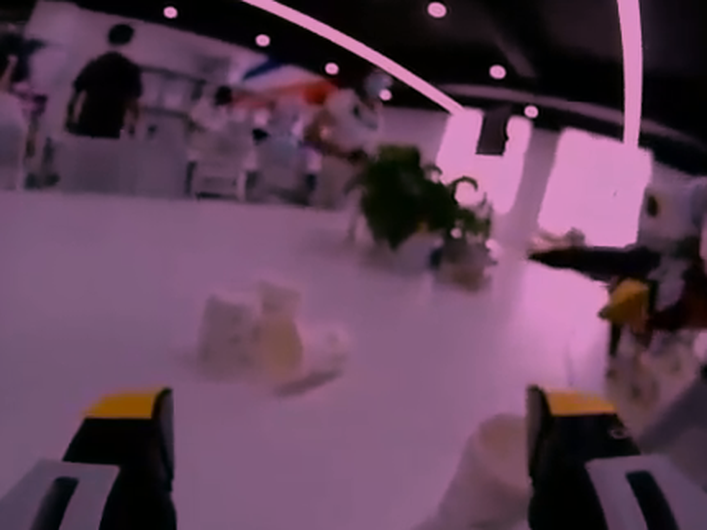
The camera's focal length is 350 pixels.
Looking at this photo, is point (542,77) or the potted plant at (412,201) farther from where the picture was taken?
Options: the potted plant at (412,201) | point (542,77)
point (542,77)
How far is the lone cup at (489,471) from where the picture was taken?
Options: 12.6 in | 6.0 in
6.0 in
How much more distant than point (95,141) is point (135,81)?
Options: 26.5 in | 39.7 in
39.7 in
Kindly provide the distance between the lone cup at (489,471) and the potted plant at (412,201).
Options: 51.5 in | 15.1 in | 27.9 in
27.9 in
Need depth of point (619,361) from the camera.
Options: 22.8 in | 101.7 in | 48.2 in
22.8 in
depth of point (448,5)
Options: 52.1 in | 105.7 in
105.7 in
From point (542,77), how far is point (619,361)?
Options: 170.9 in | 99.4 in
170.9 in
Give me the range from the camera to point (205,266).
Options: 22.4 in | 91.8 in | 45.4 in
22.4 in
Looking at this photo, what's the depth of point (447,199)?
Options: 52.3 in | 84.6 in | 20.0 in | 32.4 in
32.4 in
